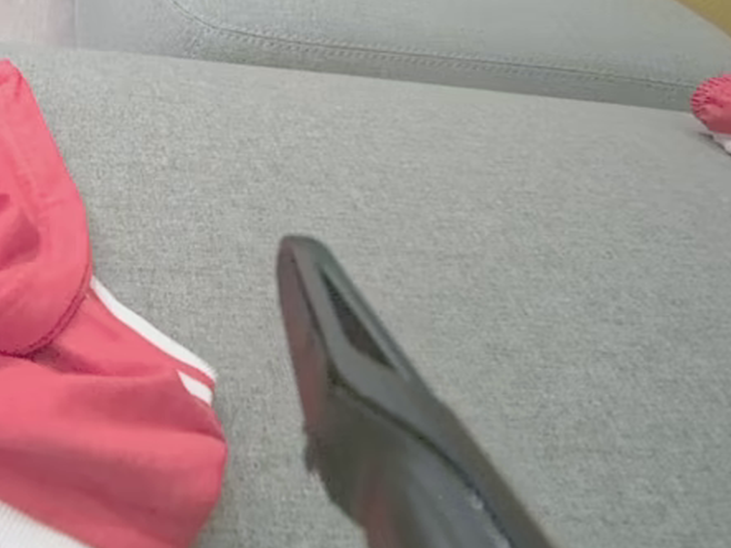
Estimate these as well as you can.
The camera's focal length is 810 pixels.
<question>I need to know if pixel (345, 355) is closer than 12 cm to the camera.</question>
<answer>yep</answer>
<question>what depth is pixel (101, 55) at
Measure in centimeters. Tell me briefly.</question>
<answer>Maybe 38.9 cm.</answer>
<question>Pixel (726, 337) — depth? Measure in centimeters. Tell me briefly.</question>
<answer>That's 30.4 cm.</answer>
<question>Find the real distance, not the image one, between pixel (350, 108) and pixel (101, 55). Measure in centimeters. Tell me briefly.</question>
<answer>roughly 12.8 cm</answer>
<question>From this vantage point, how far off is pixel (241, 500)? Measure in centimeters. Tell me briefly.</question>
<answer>The camera is 19.2 cm from pixel (241, 500).</answer>
